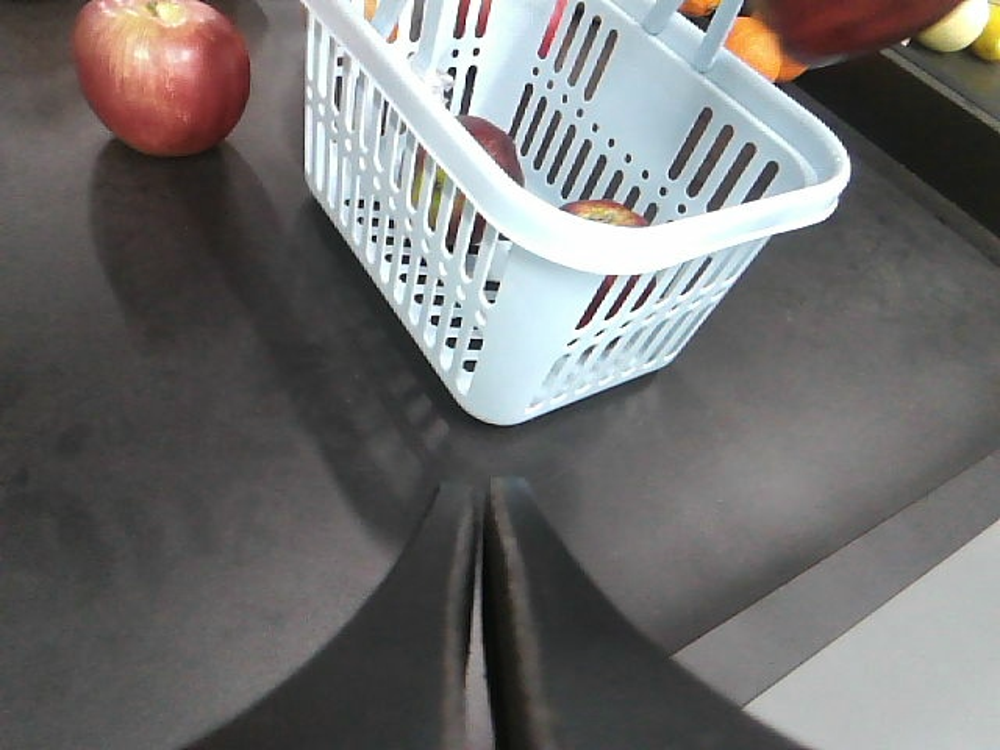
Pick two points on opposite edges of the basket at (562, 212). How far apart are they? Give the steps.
True size ≈ 26.4 cm
Edges: (325, 212), (832, 212)
Apparent size = 832 - 325 = 507 px
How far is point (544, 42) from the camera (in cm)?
51.6
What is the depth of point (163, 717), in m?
0.272
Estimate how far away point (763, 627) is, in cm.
35.1
